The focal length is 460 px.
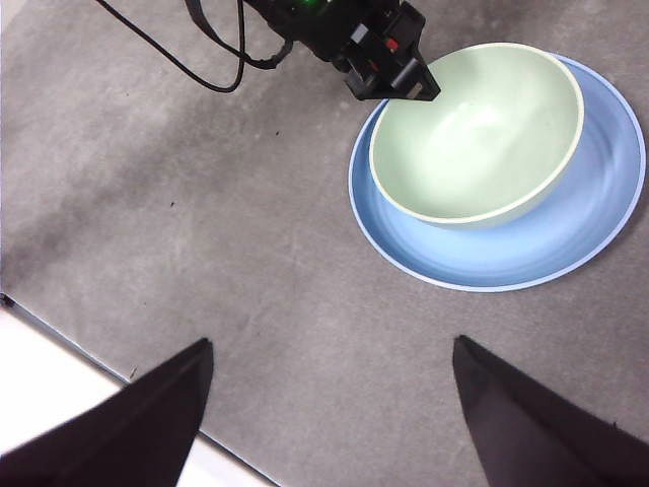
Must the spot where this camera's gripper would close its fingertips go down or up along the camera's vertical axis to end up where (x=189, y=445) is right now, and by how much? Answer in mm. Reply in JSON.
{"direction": "down", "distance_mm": 18}

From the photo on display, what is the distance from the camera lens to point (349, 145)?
40.2 cm

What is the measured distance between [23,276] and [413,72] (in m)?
0.431

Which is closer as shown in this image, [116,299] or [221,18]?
[116,299]

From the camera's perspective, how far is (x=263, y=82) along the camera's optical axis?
46.8cm

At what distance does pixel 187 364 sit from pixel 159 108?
1.525 ft

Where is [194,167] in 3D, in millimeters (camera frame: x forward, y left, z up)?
(452, 137, 73)

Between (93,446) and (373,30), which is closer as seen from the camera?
(93,446)

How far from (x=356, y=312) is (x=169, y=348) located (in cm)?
16.2

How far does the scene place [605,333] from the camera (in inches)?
11.18

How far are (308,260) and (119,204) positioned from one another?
22.5cm

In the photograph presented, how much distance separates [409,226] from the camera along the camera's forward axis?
0.351 meters

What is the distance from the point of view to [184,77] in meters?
0.512

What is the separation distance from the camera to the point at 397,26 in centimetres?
28.5

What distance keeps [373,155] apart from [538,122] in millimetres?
115

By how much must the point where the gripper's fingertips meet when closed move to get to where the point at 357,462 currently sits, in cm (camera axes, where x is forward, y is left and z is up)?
(17.7, -1.5, -11.4)

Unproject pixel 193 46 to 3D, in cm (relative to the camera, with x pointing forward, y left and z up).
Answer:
(52.9, 16.0, 22.6)

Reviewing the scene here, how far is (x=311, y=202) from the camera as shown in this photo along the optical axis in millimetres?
391

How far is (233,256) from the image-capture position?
1.299 feet

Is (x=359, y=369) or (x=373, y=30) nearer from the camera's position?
(x=373, y=30)

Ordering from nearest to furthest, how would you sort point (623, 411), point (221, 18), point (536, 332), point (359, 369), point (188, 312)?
1. point (623, 411)
2. point (536, 332)
3. point (359, 369)
4. point (188, 312)
5. point (221, 18)

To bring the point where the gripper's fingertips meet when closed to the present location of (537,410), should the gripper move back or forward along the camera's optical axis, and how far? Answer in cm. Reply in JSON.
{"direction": "back", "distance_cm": 4.0}

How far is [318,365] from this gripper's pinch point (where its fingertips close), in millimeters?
220

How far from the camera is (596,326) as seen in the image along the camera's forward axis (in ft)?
0.941

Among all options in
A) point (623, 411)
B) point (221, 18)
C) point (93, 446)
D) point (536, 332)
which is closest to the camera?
point (93, 446)

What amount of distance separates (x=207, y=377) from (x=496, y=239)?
0.847 ft

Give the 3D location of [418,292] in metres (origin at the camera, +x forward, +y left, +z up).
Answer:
(0.332, -0.062, -0.037)
